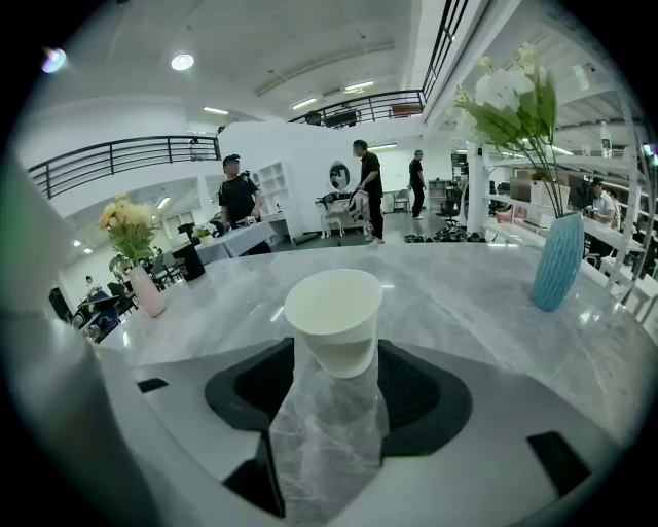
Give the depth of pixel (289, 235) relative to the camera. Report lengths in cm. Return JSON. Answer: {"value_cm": 365.3}
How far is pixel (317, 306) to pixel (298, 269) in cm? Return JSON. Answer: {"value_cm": 25.5}
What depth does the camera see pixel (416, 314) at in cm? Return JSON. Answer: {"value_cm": 16.8}
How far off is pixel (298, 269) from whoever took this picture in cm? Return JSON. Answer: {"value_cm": 34.5}
